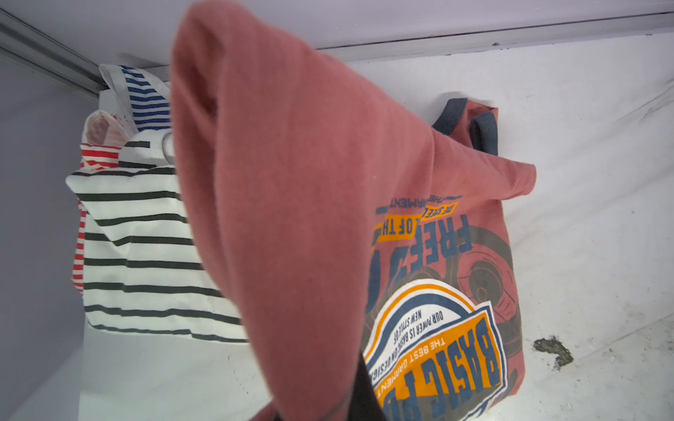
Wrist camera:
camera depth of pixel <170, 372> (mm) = 275
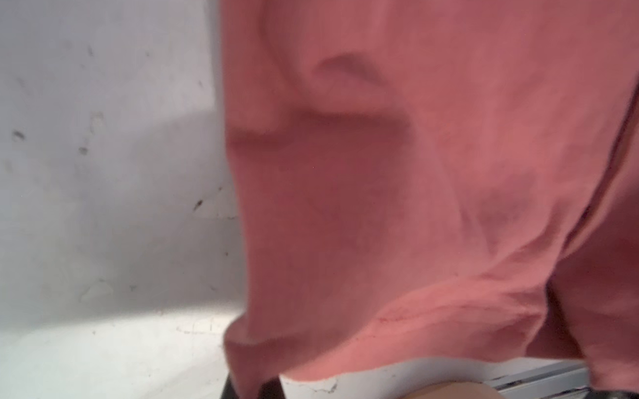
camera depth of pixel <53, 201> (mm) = 72
